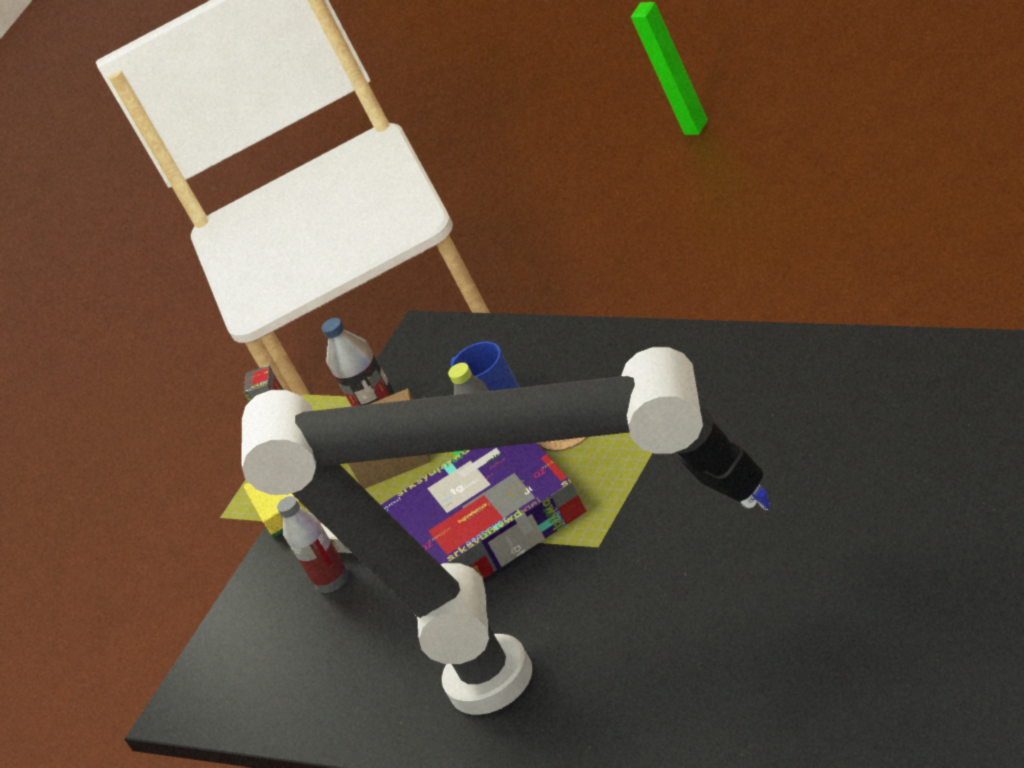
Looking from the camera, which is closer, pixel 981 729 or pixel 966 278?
pixel 981 729

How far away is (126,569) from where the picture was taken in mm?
6044

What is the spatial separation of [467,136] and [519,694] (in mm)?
2643

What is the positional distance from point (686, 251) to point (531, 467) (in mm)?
1690

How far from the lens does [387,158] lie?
19.253ft

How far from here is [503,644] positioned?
4259 mm

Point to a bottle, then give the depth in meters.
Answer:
(354, 366), 4.697 meters

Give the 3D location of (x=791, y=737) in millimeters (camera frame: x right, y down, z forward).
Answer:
(346, 438, 3975)

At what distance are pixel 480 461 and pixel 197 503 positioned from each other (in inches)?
66.18

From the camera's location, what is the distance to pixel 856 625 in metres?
4.076

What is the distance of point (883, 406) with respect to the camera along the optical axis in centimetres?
437.0

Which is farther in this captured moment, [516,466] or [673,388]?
[516,466]

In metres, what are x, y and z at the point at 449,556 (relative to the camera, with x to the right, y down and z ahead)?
(-0.086, 0.237, 4.400)

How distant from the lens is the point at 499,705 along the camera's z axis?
165.85 inches

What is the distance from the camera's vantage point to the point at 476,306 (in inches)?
226.14

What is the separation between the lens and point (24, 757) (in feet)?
18.859

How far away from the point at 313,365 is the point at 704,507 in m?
2.055

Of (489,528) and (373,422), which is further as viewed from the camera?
(489,528)
